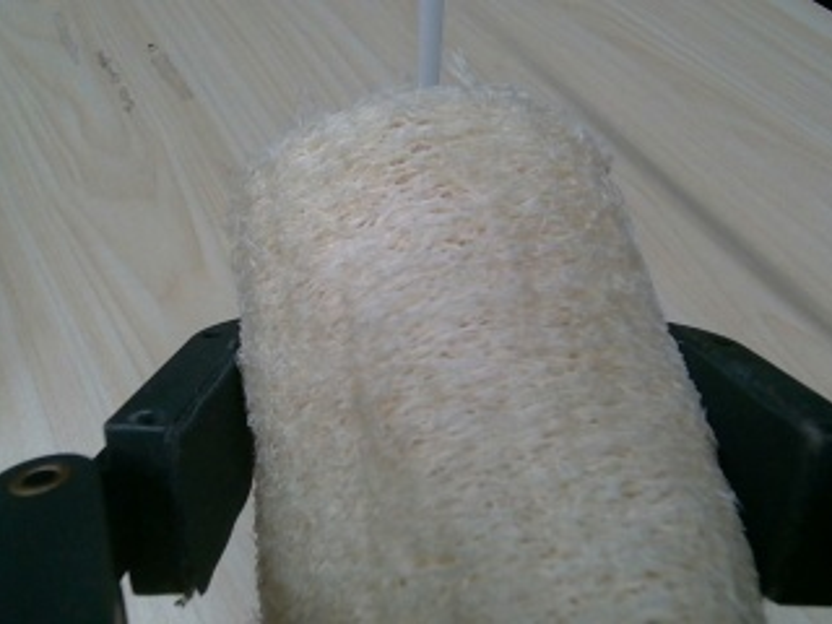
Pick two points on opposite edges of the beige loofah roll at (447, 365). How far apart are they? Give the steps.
Real size ≈ 5.7 cm
Opposite edges: (244, 382), (674, 348)
Apparent size = √((674 - 244)² + (382 - 348)²) = 431 px
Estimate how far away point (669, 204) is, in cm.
23.6
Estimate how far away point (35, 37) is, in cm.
29.1
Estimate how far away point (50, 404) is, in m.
0.191
